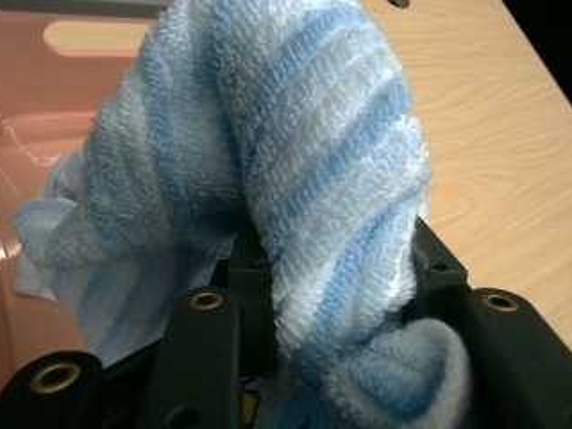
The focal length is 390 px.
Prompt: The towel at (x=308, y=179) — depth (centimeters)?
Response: Approximately 7.7 centimeters.

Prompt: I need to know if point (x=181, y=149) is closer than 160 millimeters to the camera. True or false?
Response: True.

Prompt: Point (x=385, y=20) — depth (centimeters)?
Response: Close to 45.1 centimeters.

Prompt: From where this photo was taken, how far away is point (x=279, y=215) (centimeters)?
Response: Around 7.9 centimeters.

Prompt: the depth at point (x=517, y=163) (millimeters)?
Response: Point (x=517, y=163) sits about 452 millimeters away.

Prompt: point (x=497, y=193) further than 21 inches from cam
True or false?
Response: False.

